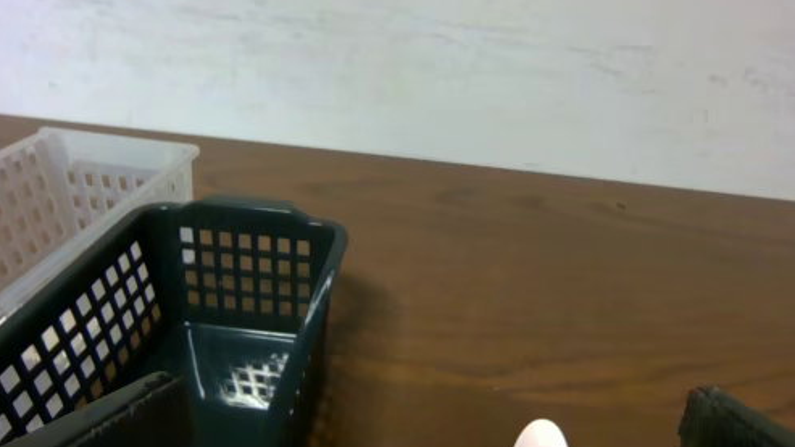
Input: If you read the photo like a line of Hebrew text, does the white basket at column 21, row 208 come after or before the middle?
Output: After.
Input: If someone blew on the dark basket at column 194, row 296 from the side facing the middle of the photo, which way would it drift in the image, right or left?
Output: Left.
